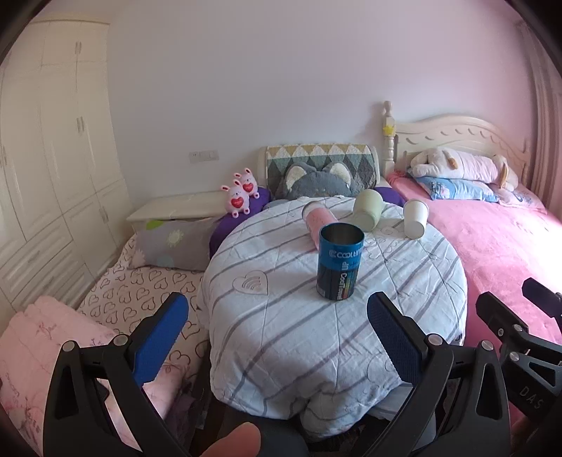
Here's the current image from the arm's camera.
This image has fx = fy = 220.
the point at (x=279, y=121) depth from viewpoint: 131.5 cm.
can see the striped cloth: Yes.
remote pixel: Not in this picture.
